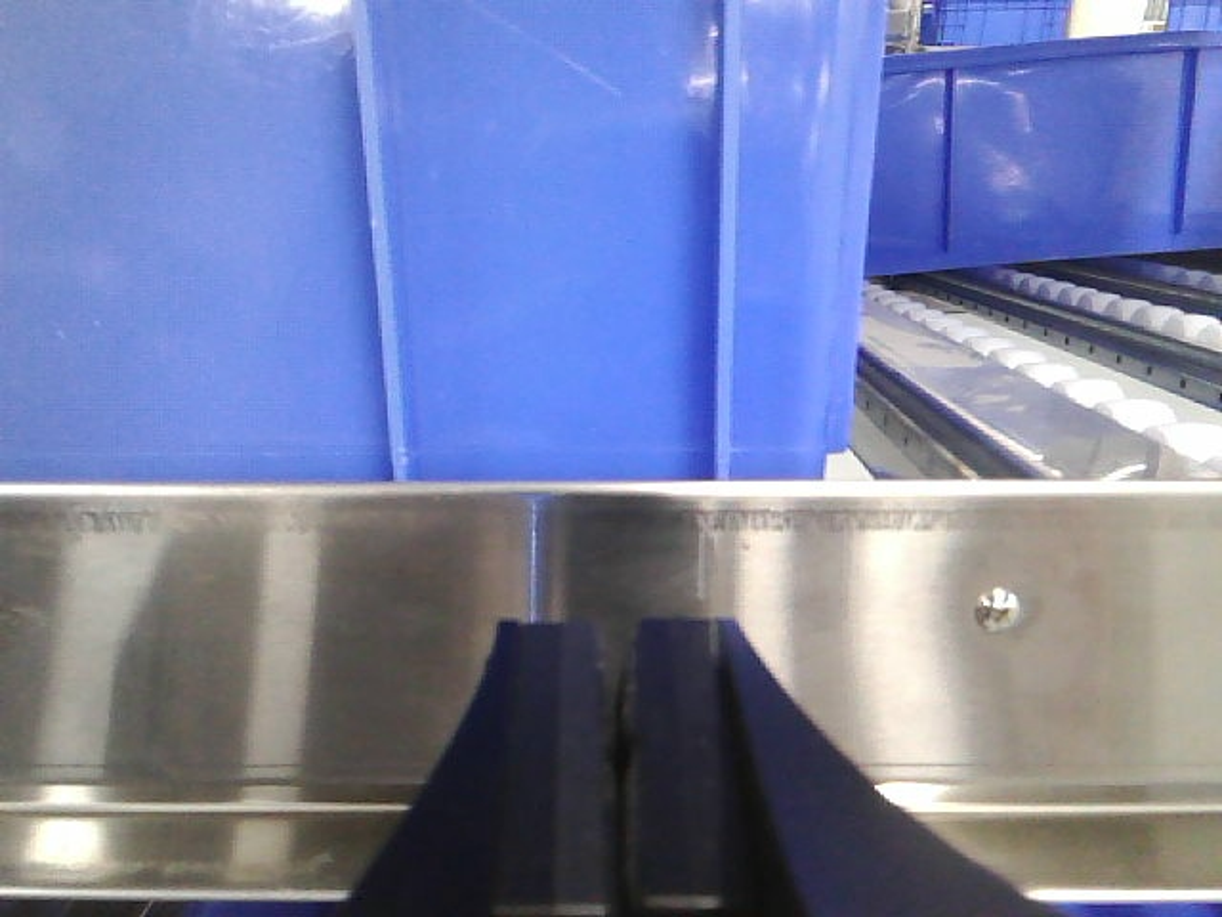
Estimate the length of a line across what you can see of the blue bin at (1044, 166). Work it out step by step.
Physical size ~ 16.4 cm
Edge pixels: (1035, 45), (1052, 258)
Size in pixels = sqrt((1052 - 1035)**2 + (258 - 45)**2) = 214 px
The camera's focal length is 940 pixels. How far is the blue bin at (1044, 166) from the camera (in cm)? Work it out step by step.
Depth = focal length * physical size / size in pixels = 940 * 16.4 / 214 = 72.0 cm
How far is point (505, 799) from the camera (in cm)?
8.0
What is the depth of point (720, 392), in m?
0.216
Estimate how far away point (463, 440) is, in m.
0.221
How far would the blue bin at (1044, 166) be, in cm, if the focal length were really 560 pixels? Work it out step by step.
Depth = focal length * physical size / size in pixels = 560 * 16.4 / 214 = 42.9 cm
